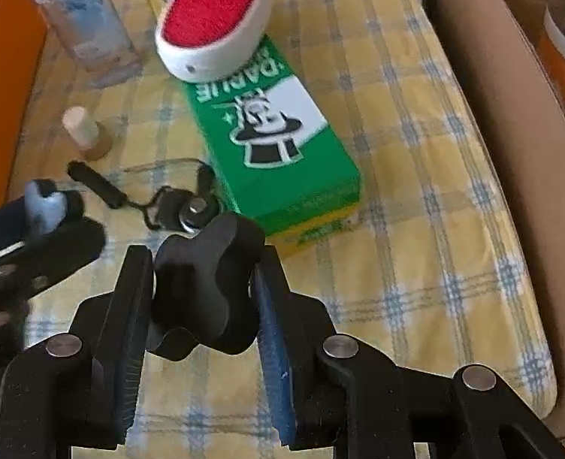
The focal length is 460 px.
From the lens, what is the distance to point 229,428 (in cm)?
18.5

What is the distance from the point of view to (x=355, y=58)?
28.1cm

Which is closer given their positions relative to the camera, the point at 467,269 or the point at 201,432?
the point at 201,432

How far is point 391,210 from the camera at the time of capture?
8.97 inches

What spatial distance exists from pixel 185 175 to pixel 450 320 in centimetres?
16.1

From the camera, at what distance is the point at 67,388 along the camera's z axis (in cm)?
7.1

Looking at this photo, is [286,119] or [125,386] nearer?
[125,386]

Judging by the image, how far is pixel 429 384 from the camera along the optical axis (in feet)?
0.264

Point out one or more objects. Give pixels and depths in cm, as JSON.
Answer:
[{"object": "brown cardboard box", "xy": [497, 59], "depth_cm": 23.1}]

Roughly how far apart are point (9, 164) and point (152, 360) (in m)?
0.178

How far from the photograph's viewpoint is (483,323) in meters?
0.193

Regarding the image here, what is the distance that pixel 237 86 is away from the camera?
0.226 m

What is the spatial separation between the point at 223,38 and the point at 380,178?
0.107 m

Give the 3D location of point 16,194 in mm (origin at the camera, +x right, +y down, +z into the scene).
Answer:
(-174, -18, 268)

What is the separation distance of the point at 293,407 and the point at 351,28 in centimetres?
28.0

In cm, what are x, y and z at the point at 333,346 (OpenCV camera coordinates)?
(1.0, 2.2, 8.5)

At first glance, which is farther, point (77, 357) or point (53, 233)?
point (53, 233)

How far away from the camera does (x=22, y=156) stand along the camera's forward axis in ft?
0.929
